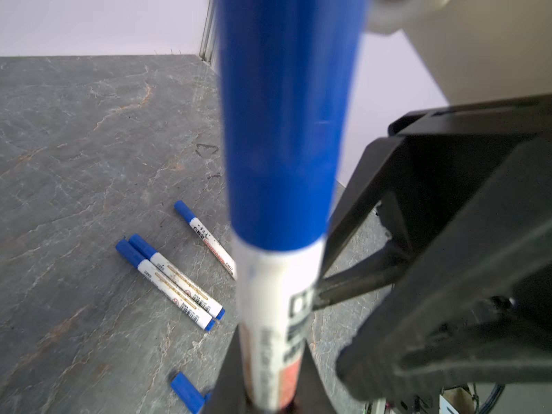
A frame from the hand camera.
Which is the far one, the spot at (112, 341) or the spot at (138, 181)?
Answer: The spot at (138, 181)
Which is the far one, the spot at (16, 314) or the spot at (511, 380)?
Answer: The spot at (16, 314)
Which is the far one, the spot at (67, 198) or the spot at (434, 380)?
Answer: The spot at (67, 198)
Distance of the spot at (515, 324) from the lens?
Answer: 77 mm
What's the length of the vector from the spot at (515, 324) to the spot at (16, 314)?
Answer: 328 mm
